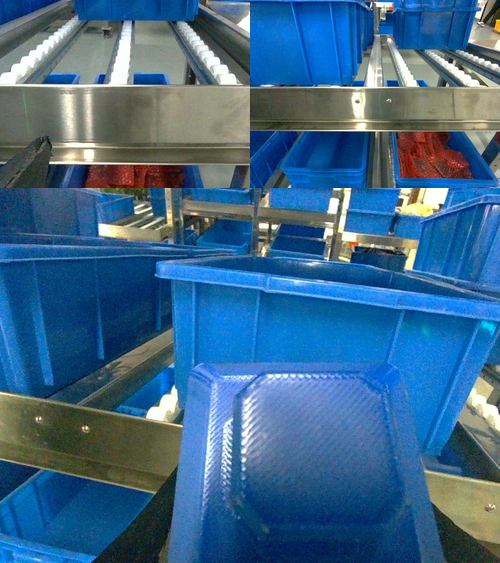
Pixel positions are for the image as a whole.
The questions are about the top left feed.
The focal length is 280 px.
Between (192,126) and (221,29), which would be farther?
(221,29)

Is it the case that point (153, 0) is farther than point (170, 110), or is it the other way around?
point (153, 0)

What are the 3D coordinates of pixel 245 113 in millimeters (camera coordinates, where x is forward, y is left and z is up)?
(279, -123, -20)

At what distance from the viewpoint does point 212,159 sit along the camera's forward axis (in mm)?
316

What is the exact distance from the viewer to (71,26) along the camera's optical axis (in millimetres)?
691

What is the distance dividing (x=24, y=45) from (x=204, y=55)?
38.3 cm

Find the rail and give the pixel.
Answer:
(117, 114)

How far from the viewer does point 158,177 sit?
0.85 metres

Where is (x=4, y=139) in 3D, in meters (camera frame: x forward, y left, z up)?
(0.304, 0.128, -0.049)

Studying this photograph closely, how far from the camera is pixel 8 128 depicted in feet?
0.98

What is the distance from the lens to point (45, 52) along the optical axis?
499 millimetres

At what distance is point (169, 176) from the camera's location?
33.71 inches

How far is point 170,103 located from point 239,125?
0.252ft

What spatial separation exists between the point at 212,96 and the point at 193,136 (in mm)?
49

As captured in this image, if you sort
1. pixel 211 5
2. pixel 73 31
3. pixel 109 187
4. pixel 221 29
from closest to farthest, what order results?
pixel 221 29 < pixel 73 31 < pixel 109 187 < pixel 211 5

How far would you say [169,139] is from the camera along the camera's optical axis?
295 mm

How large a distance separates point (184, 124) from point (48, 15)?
59.7 cm

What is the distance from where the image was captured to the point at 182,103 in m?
0.28
